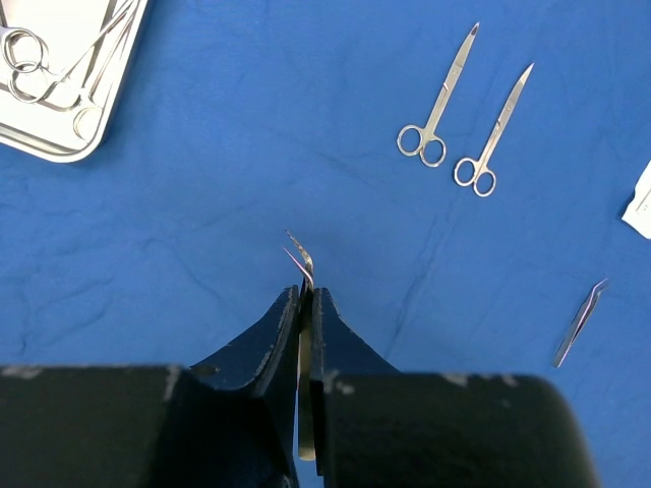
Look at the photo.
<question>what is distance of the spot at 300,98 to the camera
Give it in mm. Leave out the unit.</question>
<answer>349</answer>
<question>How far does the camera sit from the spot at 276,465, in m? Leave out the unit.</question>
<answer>0.073</answer>
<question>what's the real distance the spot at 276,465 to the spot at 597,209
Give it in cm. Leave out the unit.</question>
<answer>49.0</answer>
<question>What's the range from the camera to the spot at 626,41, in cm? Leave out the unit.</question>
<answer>40.5</answer>
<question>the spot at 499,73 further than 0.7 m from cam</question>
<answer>Nope</answer>
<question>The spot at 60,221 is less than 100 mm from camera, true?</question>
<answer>Nope</answer>
